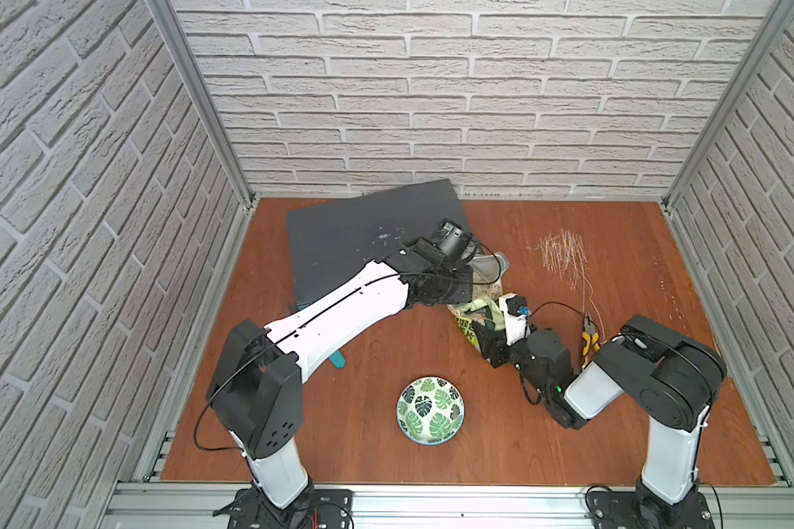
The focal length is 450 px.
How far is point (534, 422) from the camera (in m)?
0.858
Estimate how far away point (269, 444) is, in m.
0.474
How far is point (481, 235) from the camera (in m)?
1.148
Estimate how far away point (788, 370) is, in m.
0.859
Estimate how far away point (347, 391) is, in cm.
89.3
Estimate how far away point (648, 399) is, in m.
0.526
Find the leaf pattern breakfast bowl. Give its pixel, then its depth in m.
(430, 410), 0.858 m
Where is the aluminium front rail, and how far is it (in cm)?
(434, 516), 77.4 cm
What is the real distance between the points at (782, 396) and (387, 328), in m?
0.802
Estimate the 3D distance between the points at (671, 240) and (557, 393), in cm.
60.5
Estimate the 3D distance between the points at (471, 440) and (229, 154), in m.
0.887
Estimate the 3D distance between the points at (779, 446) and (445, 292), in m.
0.753
